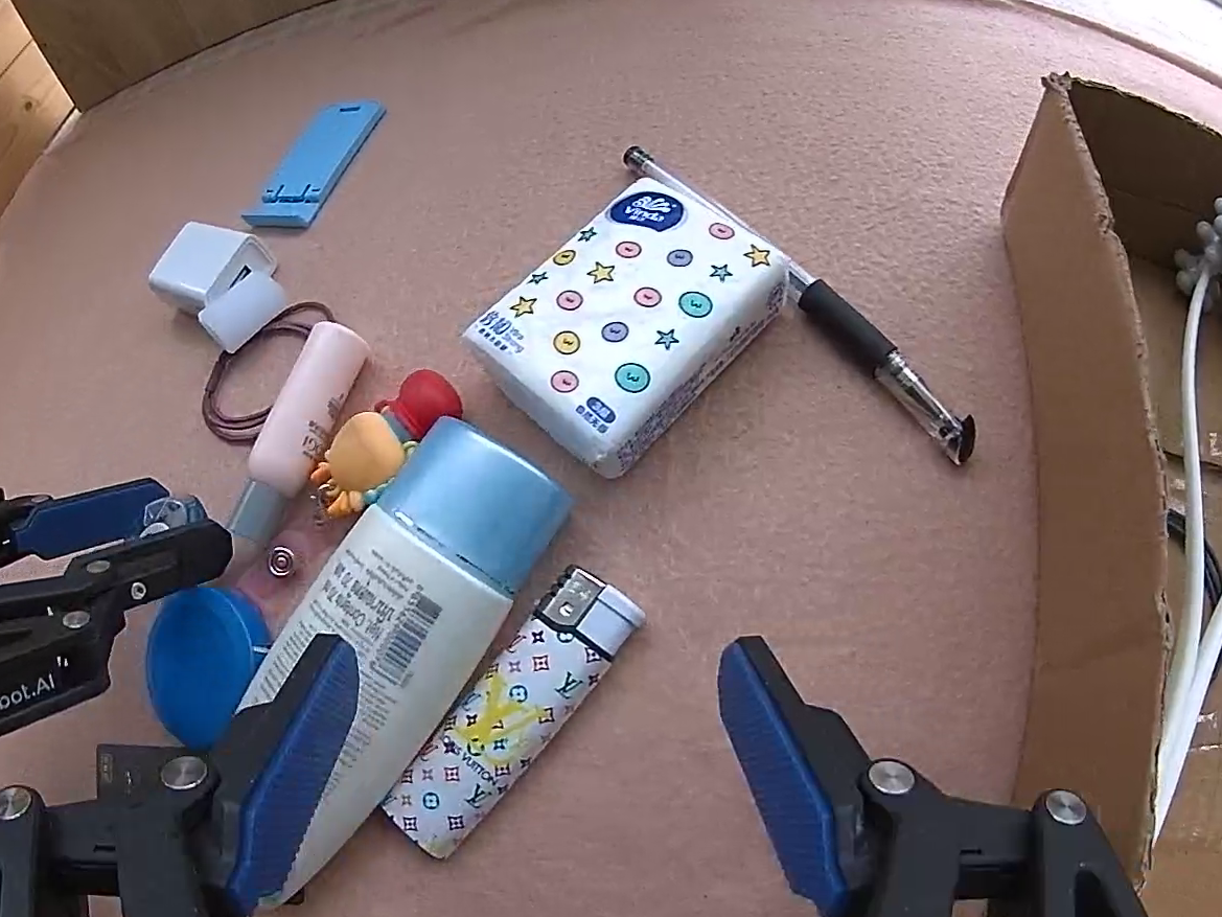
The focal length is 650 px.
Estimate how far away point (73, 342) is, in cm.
26.9
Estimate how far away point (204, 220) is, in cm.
26.9
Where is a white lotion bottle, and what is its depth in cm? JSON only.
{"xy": [424, 579], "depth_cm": 14.4}
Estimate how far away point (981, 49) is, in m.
0.195
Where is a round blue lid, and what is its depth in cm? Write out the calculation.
Pixel: (488, 508)
Endpoints: (409, 456), (545, 548)
Size in the image = √((545 − 409)² + (548 − 456)²) = 164 px
True size ≈ 4.1 cm
Distance = focal length × true size ÷ size in the image = 650 × 4.1 ÷ 164 = 16.2 cm
